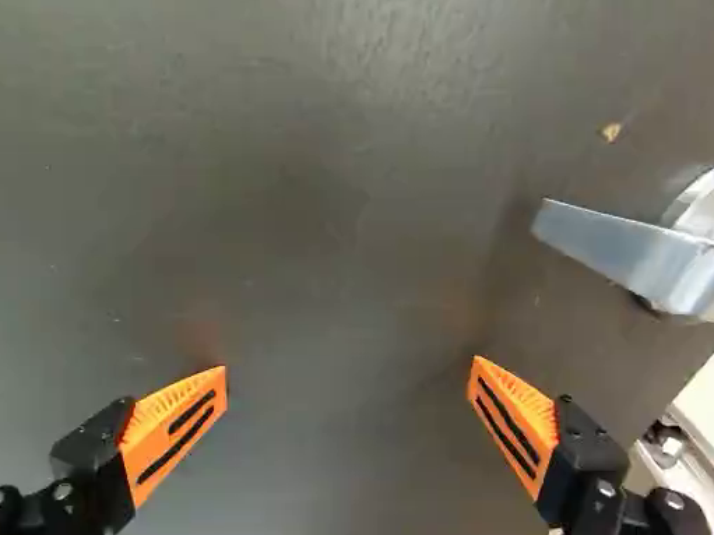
From the viewpoint of this photo, pixel [608, 510] is 95 mm away.
By my estimate, pixel [27, 499] is 89 mm from the camera.
Measured from the camera, the farther of pixel [150, 479] and pixel [667, 450] is pixel [667, 450].
The 3D distance between pixel [674, 432] and pixel [27, 499] comes to 808 mm.
When pixel [633, 499] and pixel [18, 518] are compared by distance to the camera, the closer is pixel [18, 518].
Seen from the camera, pixel [674, 432] lies at a depth of 552 mm.
